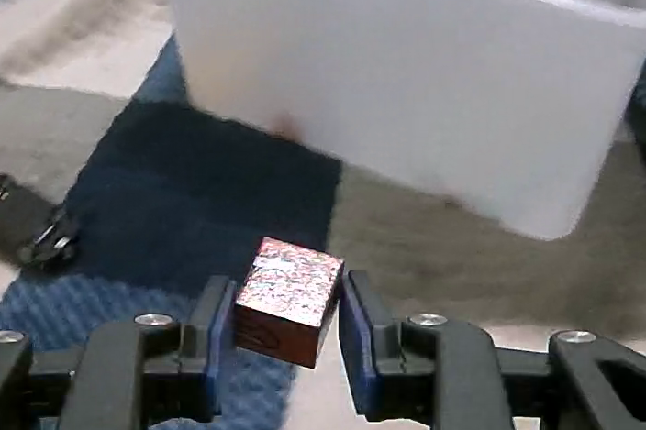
**Question:** Answer false or true: the black toy car would be the shorter one if set beside the small red block @ [289, 311]. Answer in JSON.
**Answer:** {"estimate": "false"}

**Question:** If the black toy car gets picked up only if it is not closer to the camera than the small red block @ [289, 311], does the black toy car get picked up? Answer in JSON.
**Answer:** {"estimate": "yes"}

**Question:** The arm must reach the small red block @ [289, 311], starting from the black toy car; which direction across the image is that, right or left? Answer in JSON.
**Answer:** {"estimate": "right"}

**Question:** Does a push to the left in the image carry the black toy car toward or away from the small red block @ [289, 311]? Answer in JSON.
**Answer:** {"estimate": "away from"}

**Question:** After setting the jaws for the small red block @ [289, 311] and then reaching for the black toy car, is the jaw gap too narrow or too wide? Answer in JSON.
**Answer:** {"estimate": "too narrow"}

